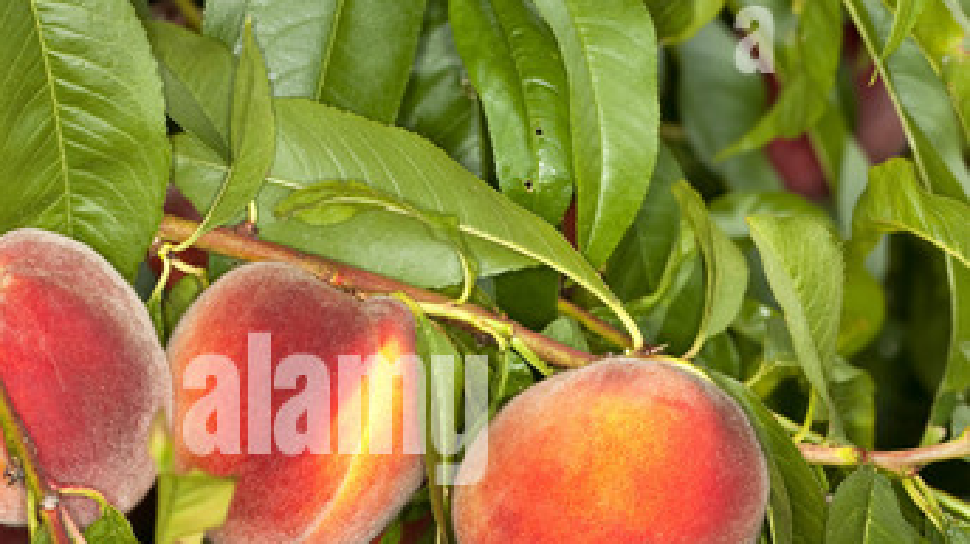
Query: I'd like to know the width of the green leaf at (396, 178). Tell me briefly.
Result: Approximately 3 cm.
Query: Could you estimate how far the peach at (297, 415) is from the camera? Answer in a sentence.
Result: The camera is 51 cm from the peach at (297, 415).
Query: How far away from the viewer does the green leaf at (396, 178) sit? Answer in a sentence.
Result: The depth is 52 cm.
